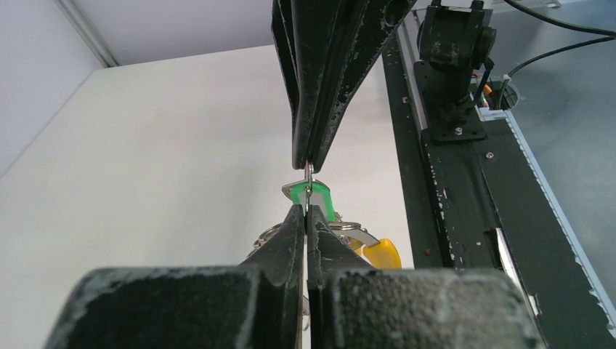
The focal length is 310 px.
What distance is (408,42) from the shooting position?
609mm

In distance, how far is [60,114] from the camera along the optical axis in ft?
2.196

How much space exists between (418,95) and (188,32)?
570 mm

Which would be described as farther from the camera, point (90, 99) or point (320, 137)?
point (90, 99)

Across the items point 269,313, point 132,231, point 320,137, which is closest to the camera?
point 269,313

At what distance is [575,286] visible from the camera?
11.66 inches

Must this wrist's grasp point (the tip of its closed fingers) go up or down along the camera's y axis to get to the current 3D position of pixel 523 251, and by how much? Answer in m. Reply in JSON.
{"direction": "down", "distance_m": 0.061}

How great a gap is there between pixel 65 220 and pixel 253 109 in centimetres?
34.2

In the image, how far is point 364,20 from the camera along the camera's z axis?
4.26 inches

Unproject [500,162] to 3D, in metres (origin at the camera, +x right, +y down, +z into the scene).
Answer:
(0.241, -0.018, 0.396)

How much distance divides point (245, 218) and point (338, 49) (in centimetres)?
33.4

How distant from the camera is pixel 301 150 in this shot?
143mm

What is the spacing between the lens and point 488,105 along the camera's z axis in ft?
1.556

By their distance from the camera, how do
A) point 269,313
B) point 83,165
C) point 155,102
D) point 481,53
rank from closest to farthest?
point 269,313, point 481,53, point 83,165, point 155,102

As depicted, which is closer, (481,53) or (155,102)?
(481,53)

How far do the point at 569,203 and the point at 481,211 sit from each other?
0.097 m

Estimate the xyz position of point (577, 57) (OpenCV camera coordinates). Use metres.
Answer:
(0.436, -0.194, 0.506)

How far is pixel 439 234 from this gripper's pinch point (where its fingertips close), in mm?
269

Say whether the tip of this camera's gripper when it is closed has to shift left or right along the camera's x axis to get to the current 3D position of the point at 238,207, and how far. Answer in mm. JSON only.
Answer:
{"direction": "left", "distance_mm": 97}

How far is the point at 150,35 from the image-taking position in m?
0.759

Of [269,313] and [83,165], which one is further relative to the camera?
[83,165]

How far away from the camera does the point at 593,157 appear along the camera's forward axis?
0.385 m

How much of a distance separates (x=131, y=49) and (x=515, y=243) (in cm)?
90.3

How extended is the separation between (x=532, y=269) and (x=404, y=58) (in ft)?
1.360

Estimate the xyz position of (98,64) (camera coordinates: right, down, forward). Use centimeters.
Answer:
(-54.1, -28.6, 79.0)

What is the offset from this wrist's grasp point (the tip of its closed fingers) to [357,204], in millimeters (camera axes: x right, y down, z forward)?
(62, 18, 254)

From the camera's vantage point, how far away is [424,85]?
0.486 m
